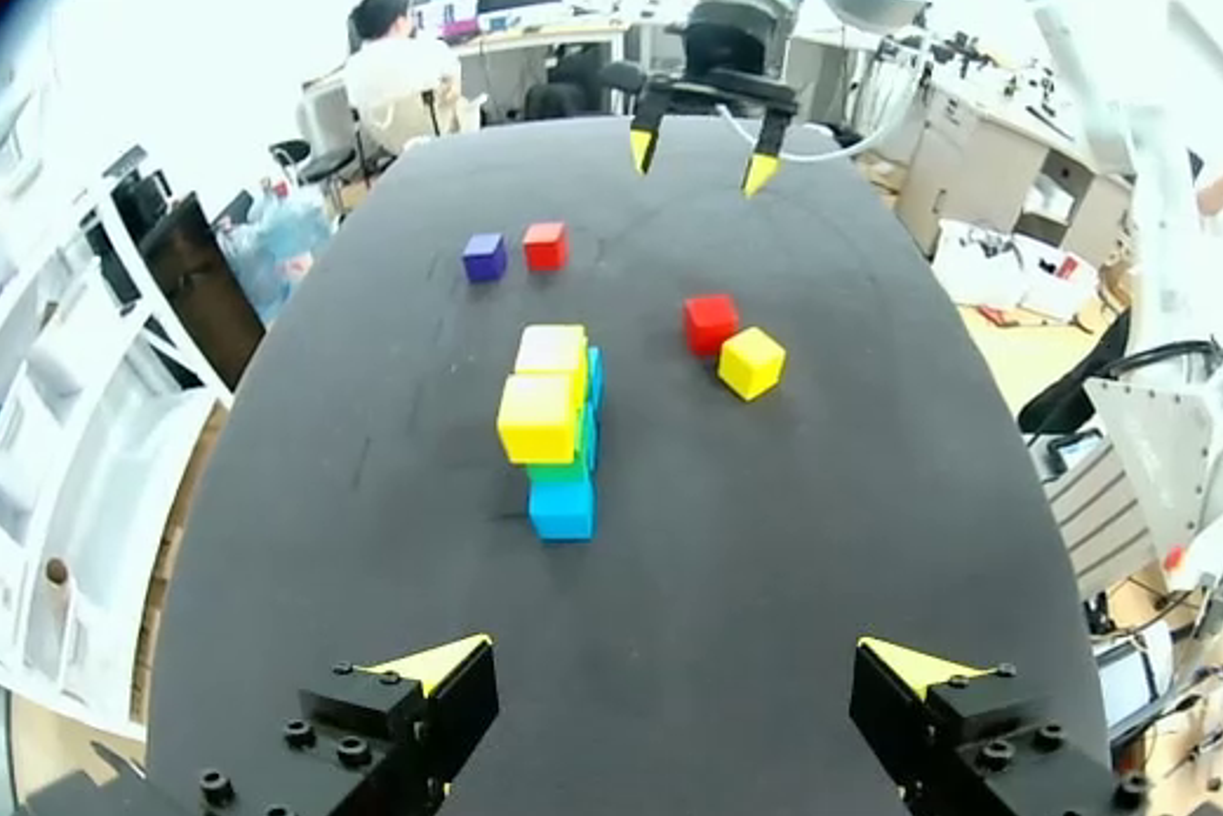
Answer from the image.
Operator: How wide does the hand have to open to take the yellow cube at <751, 360>? Answer in a sentence.
Robot: A grasp on the yellow cube at <751, 360> requires a jaw opening of about 43 mm.
Operator: Could you figure out which of the yellow cube at <751, 360> and the end blue cube at <563, 506> is farther away? Answer in a sentence.
Robot: Given the yellow cube at <751, 360> and the end blue cube at <563, 506>, the farther one from the lens is the yellow cube.
